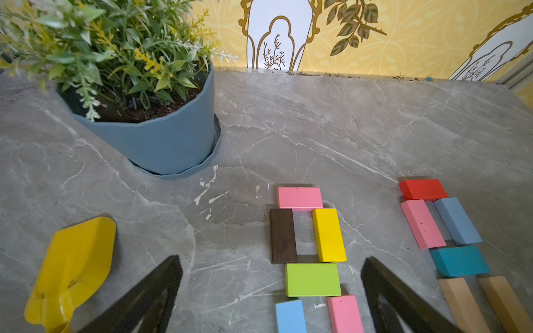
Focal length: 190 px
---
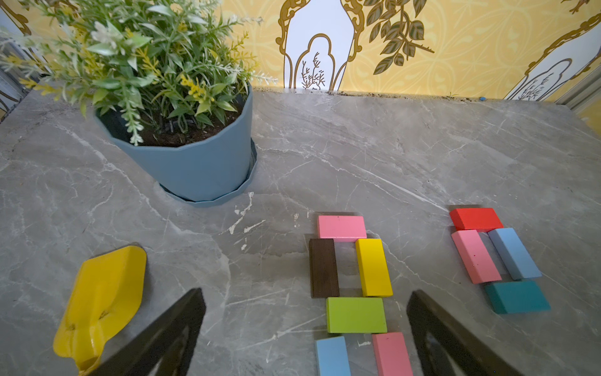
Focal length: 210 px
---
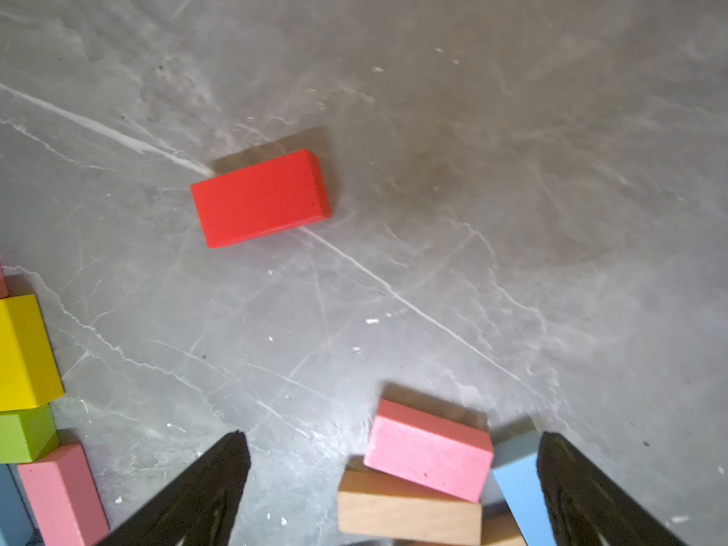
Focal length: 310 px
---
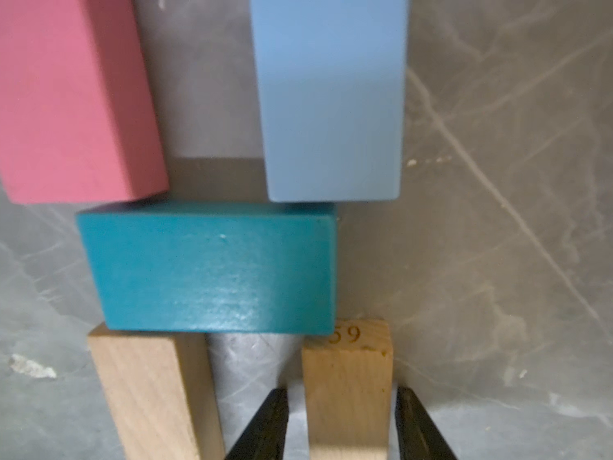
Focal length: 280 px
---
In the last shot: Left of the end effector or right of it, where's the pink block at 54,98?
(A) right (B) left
(B) left
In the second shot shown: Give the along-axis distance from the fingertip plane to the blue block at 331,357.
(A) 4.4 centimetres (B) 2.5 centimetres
(A) 4.4 centimetres
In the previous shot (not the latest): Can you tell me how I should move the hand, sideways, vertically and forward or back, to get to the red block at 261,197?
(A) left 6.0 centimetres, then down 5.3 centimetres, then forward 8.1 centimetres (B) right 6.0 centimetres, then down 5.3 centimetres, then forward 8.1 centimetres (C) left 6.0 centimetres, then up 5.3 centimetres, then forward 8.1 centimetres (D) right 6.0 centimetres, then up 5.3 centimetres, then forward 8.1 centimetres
(C) left 6.0 centimetres, then up 5.3 centimetres, then forward 8.1 centimetres
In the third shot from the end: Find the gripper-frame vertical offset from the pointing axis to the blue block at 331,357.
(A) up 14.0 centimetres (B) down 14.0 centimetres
(B) down 14.0 centimetres
